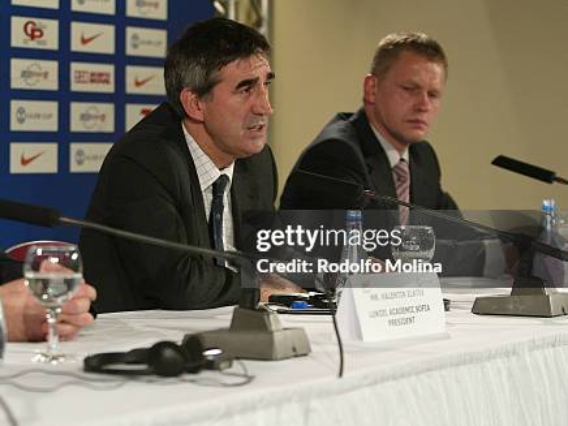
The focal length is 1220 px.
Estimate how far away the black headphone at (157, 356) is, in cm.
185.4
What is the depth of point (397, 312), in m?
2.264
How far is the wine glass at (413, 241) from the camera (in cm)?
262.7
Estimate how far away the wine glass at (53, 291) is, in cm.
198.8
